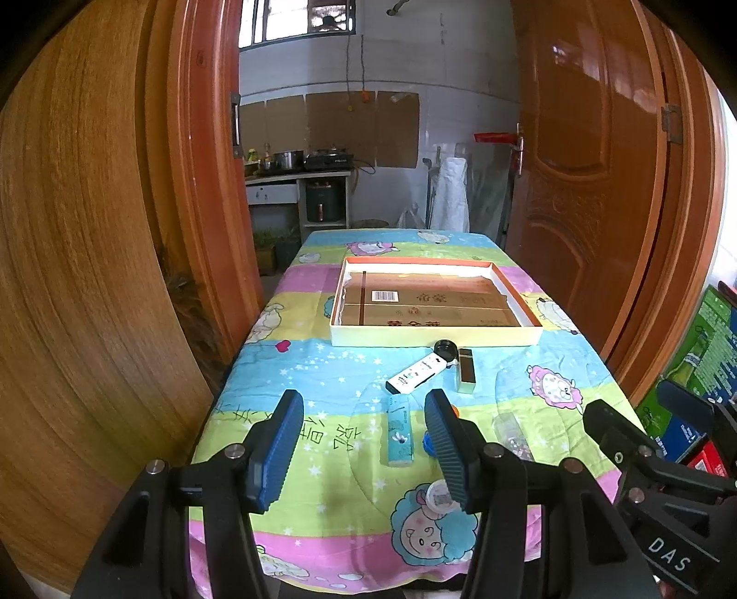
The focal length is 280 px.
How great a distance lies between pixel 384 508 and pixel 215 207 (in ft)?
1.202

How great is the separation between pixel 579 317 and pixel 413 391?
2.286ft

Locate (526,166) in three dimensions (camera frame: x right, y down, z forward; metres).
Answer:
(0.684, -0.664, 0.931)

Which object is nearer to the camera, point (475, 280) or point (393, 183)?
point (475, 280)

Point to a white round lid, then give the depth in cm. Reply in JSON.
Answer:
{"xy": [441, 496], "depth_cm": 20.1}

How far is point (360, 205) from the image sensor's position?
7.035 feet

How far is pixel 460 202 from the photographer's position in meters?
1.462

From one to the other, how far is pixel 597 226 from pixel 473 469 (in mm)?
832

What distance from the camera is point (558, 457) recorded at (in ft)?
0.700

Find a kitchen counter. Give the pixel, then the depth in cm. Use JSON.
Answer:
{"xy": [300, 179], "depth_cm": 161.8}

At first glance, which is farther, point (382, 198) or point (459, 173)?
point (382, 198)

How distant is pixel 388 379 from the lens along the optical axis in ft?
1.045

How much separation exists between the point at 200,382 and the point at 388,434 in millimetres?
217

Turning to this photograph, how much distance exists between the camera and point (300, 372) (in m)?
0.325

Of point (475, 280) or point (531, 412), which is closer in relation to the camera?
point (531, 412)

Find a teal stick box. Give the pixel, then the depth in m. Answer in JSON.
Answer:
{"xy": [399, 431], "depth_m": 0.250}

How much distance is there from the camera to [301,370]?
326mm

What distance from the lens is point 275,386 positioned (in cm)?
30.4

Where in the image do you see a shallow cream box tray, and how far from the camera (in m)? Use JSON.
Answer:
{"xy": [435, 334], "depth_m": 0.349}

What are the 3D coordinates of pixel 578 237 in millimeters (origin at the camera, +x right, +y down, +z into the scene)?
(644, -256, 652)

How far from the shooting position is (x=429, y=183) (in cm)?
200.9
